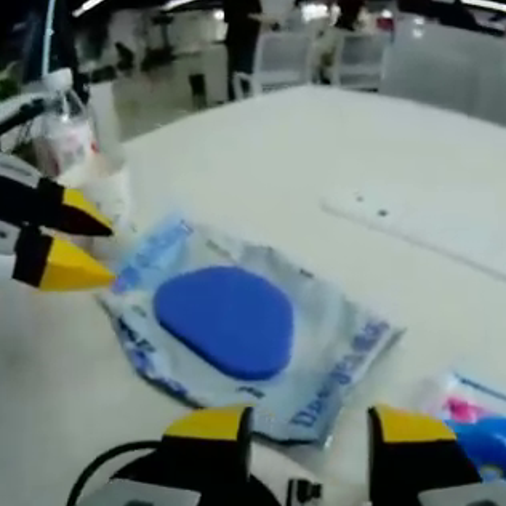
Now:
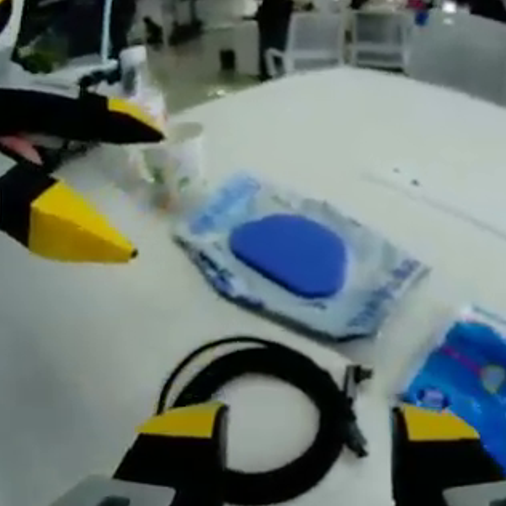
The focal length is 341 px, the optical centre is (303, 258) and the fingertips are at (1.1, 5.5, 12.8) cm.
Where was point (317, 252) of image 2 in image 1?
[256, 317]
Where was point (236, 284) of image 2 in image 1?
[157, 361]
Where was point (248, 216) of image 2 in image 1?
[178, 269]
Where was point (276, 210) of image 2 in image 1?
[210, 261]
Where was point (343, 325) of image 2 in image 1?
[285, 423]
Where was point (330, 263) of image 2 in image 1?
[272, 332]
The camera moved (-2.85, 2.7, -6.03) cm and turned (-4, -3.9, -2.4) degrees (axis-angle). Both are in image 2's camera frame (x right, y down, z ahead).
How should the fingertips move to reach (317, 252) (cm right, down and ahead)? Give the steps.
Same point in image 1: (256, 317)
Lens distortion: small
Without the rotation = (256, 317) rotated by (4, 3.9, 2.4) degrees = (278, 291)
Shift in x = 278 − 317 = -39 px
Pixels from centre = 278 − 303 = -25 px
Depth = (focal length × move right − pixels from centre × move ahead) ÷ shift = (341 × (-2.85) − (-25) × (-6.03)) ÷ (-39) = (-971.85 − 150.75) ÷ (-39) = -1122.6 ÷ (-39) = 28.8 cm
Right of the camera = (x − centre x) × depth ÷ focal length = (317 − 303) × 28.8 ÷ 341 = 1.2 cm
Down from the camera = (y − centre y) × depth ÷ focal length = (252 − 258) × 28.8 ÷ 341 = -0.5 cm
Offset = (right, down, depth) − fingertips = (1.2, -0.5, 28.8) − (1.1, 5.5, 12.8) = (0.1, -6.0, 16.0) cm
If I closed now, would that point be between the fingertips? no
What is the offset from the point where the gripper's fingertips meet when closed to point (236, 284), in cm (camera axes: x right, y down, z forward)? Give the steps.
Same point in image 1: (157, 361)
Lens distortion: too large to triangulate
Depth ≈ 26.4 cm
Right of the camera = (x − centre x) × depth ÷ focal length = (236 − 303) × 26.4 ÷ 341 = -5.2 cm
Down from the camera = (y − centre y) × depth ÷ focal length = (284 − 258) × 26.4 ÷ 341 = 2.0 cm
Offset = (right, down, depth) − fingertips = (-5.2, 2.0, 26.4) − (1.1, 5.5, 12.8) = (-6.3, -3.5, 13.6) cm
If I closed now, would that point be between the fingertips? no
